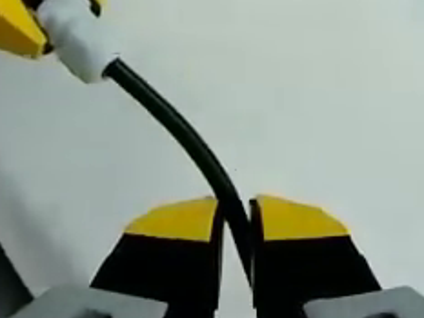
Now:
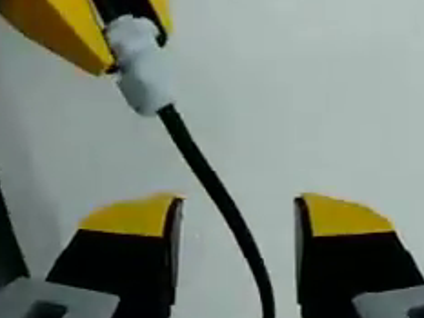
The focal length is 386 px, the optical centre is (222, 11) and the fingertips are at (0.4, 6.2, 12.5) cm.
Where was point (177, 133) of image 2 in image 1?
[131, 85]
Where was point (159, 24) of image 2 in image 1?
out of view
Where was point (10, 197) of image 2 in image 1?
out of view
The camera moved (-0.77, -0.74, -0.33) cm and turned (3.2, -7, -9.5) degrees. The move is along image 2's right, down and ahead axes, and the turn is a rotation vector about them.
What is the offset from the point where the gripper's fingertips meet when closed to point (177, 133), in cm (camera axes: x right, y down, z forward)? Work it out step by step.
Match in image 1: (131, 85)
Lens distortion: too large to triangulate
Depth by eye ~ 11.9 cm
Right of the camera ~ -1.5 cm
Down from the camera ~ 3.9 cm
From the fingertips = (right, down, depth) - fingertips = (-1.5, 3.9, 11.9) - (0.4, 6.2, 12.5) = (-1.9, -2.3, -0.6) cm
Between the fingers? no
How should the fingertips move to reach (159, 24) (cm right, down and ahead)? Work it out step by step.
Match in image 1: out of view, so can't triangulate
Depth by eye ~ 13.8 cm
Right of the camera = (x - centre x) * depth / focal length = (159 - 222) * 13.8 / 386 = -2.3 cm
Down from the camera = (y - centre y) * depth / focal length = (24 - 11) * 13.8 / 386 = 0.5 cm
From the fingertips = (right, down, depth) - fingertips = (-2.3, 0.5, 13.8) - (0.4, 6.2, 12.5) = (-2.7, -5.7, 1.3) cm
Between the fingers? no
